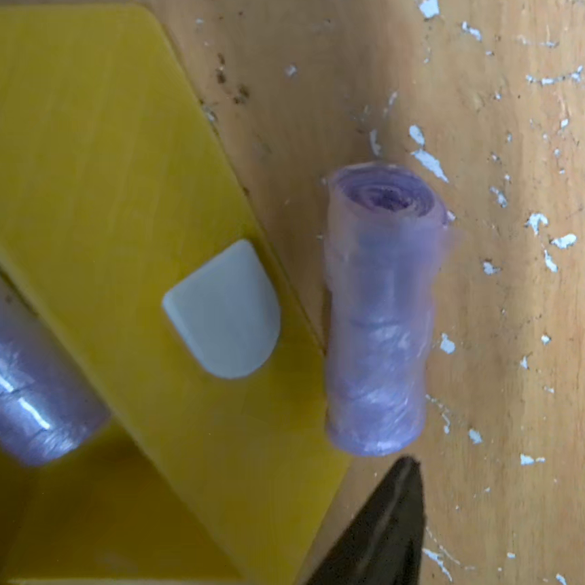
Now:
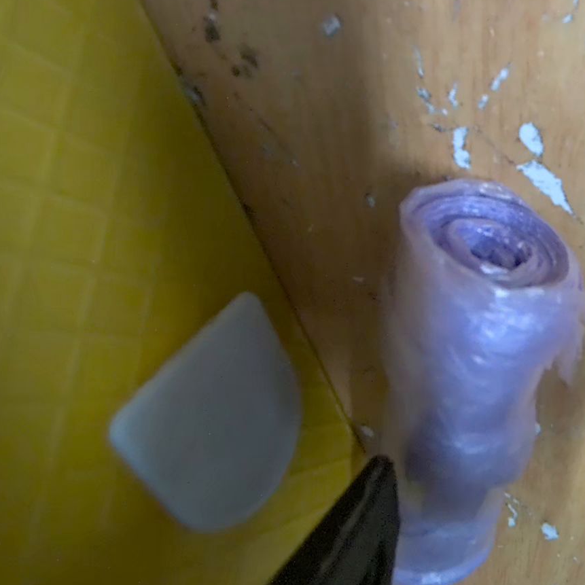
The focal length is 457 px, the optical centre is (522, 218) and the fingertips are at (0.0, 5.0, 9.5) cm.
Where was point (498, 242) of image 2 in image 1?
[392, 196]
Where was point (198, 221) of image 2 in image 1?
[213, 192]
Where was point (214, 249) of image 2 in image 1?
[222, 210]
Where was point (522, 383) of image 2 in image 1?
[414, 288]
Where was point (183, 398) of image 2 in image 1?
[204, 295]
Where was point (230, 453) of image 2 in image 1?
[230, 330]
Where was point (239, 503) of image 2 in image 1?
[242, 365]
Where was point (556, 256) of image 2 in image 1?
[428, 203]
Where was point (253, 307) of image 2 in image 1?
[247, 248]
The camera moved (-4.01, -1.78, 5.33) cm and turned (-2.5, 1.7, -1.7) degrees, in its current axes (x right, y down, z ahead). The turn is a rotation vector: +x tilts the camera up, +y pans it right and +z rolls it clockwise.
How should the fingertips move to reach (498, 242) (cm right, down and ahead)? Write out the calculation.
In image 1: (392, 196)
Lens distortion: small
Without the rotation = (392, 196) rotated by (2.5, -1.7, 1.7) degrees = (378, 172)
Shift in x = 378 - 498 = -120 px
Pixels from centre = 378 - 522 = -144 px
Depth = (focal length * move right - pixels from centre * move ahead) / shift = (457 * (-4.01) - (-144) * 5.33) / (-120) = (-1832.57 - (-767.52)) / (-120) = -1065.05 / (-120) = 8.9 cm
Right of the camera = (x - centre x) * depth / focal length = (498 - 522) * 8.9 / 457 = -0.5 cm
Down from the camera = (y - centre y) * depth / focal length = (242 - 218) * 8.9 / 457 = 0.5 cm
From the fingertips = (right, down, depth) - fingertips = (-0.5, 0.5, 8.9) - (0.0, 5.0, 9.5) = (-0.5, -4.5, -0.6) cm
Would the fingertips close on that exact spot? no
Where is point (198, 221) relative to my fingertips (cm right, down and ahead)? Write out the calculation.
In image 1: (213, 192)
Lens distortion: small
Without the rotation = (213, 192) rotated by (2.5, -1.7, 1.7) degrees = (193, 162)
Shift in y = 162 - 221 = -59 px
Pixels from centre = 162 - 218 = -56 px
Depth = (focal length * move down - pixels from centre * move ahead) / shift = (457 * (-1.78) - (-56) * 5.33) / (-59) = (-813.46 - (-298.48)) / (-59) = -514.98 / (-59) = 8.7 cm
Right of the camera = (x - centre x) * depth / focal length = (198 - 522) * 8.7 / 457 = -6.2 cm
Down from the camera = (y - centre y) * depth / focal length = (221 - 218) * 8.7 / 457 = 0.1 cm
From the fingertips = (right, down, depth) - fingertips = (-6.2, 0.1, 8.7) - (0.0, 5.0, 9.5) = (-6.2, -4.9, -0.8) cm
Would the fingertips close on that exact spot? no
